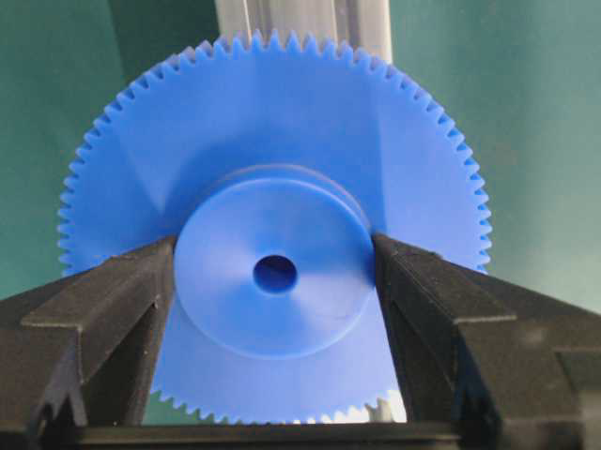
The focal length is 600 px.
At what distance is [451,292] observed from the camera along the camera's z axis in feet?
0.36

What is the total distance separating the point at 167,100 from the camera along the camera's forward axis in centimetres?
15.5

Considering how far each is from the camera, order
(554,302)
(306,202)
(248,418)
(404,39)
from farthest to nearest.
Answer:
(404,39) → (248,418) → (306,202) → (554,302)

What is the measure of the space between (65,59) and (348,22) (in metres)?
0.12

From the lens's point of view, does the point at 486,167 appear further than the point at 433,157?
Yes

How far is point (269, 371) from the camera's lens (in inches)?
7.04

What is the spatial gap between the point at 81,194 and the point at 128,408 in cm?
6.2

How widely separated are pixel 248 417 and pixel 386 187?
88 mm

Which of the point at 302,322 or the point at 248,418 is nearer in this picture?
the point at 302,322

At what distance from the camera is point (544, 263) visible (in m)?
0.27

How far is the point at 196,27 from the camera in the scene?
9.28 inches

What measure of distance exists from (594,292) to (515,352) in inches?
8.33

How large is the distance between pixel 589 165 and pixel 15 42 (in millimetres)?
242

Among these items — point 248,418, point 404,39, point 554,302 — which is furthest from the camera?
point 404,39

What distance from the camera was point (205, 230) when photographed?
0.15 m

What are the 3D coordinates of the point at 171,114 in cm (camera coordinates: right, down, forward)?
(-3.1, -2.8, 15.6)

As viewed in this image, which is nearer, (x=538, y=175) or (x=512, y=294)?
(x=512, y=294)

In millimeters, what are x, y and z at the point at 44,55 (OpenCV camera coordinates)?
(-100, -67, 242)

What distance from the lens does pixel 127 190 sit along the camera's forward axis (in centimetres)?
16.2

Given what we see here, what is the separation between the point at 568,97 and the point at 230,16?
13.7 cm

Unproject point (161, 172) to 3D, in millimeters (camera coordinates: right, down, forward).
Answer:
(-34, -13, 160)

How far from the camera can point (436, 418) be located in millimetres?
120

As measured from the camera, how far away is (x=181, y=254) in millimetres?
154
